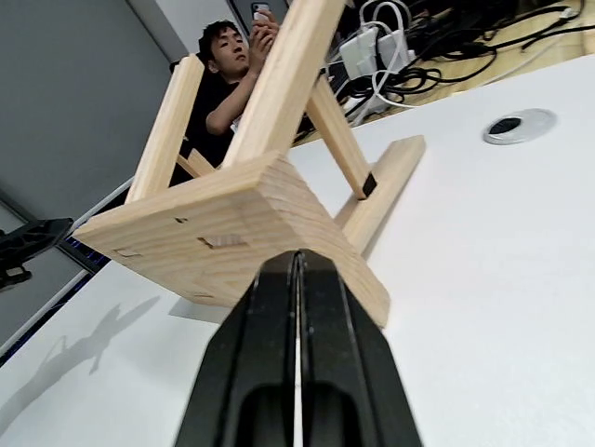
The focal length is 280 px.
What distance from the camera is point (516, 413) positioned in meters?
0.130

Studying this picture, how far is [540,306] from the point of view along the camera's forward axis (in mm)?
156

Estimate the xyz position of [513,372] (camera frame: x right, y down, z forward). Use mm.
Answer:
(109, 67, 142)

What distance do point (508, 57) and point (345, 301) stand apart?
1.731 feet

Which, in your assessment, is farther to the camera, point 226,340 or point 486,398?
point 486,398

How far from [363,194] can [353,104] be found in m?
0.336

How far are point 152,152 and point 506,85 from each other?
1.328 feet

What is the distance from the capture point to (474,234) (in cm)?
21.2

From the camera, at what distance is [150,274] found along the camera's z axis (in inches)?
11.40

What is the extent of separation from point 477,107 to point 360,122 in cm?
20.6

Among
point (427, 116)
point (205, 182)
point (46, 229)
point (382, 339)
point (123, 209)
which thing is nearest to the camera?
point (382, 339)

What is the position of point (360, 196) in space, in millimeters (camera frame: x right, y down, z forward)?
(61, -41, 269)

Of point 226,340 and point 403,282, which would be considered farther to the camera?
point 403,282

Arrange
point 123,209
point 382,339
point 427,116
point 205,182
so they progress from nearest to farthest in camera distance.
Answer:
point 382,339
point 205,182
point 123,209
point 427,116

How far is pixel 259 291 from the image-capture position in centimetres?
7.5

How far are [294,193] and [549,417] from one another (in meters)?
0.153

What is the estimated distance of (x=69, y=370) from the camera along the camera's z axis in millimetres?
393

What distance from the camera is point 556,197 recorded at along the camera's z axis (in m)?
0.199

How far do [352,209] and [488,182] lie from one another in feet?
0.378

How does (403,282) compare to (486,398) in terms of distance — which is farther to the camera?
(403,282)

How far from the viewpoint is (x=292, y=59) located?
17.7cm

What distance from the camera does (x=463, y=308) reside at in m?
0.178

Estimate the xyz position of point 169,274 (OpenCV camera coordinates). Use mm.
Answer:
(-122, 34, 271)
